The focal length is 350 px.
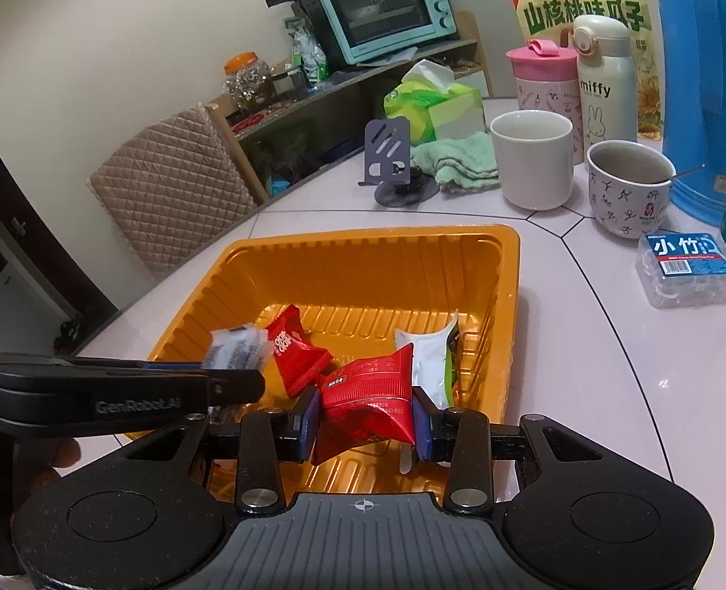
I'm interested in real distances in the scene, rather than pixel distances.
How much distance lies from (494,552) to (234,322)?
1.056 ft

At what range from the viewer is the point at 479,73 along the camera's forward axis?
103.6 centimetres

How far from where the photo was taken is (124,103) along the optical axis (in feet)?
2.924

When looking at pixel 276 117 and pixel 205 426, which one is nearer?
pixel 205 426

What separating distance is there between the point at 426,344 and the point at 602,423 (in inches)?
5.18

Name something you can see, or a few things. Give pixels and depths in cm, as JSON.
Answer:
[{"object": "wooden shelf", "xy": [344, 85], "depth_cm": 87.7}, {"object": "tissue box", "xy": [436, 106], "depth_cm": 42.6}, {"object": "quilted cover", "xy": [168, 178], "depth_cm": 92.0}, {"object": "mint toaster oven", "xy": [381, 15], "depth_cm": 88.9}, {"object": "white round table", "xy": [579, 322], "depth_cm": 23.1}]

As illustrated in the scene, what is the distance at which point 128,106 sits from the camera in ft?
2.964

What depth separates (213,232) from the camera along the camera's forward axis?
3.466ft

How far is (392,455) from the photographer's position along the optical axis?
8.30 inches

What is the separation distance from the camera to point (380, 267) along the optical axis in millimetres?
280

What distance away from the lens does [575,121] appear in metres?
0.322

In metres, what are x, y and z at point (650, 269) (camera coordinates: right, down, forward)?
(0.224, -0.022, 0.211)

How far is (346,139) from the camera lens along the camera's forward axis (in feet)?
4.305

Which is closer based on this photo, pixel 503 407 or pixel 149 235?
pixel 503 407

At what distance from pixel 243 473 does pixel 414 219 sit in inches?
13.96

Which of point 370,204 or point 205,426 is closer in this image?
point 205,426

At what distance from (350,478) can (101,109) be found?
1.341 m

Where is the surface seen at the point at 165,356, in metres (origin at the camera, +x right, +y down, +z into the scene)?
(-0.168, 0.051, 0.267)
